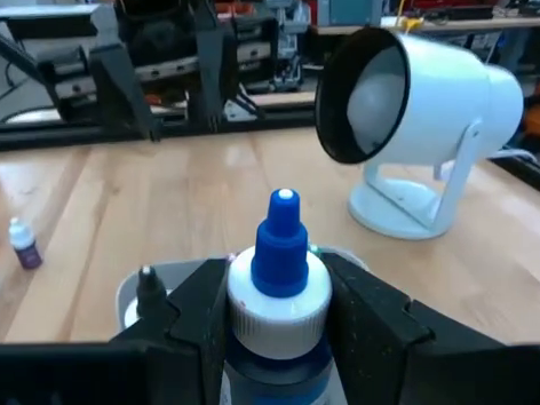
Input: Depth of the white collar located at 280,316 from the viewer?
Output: 8.4 cm
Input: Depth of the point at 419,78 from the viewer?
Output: 26.9 cm
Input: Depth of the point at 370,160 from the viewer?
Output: 29.7 cm
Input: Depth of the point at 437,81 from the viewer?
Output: 27.7 cm
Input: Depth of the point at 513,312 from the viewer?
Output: 29.4 cm
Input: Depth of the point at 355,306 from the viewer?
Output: 7.9 cm
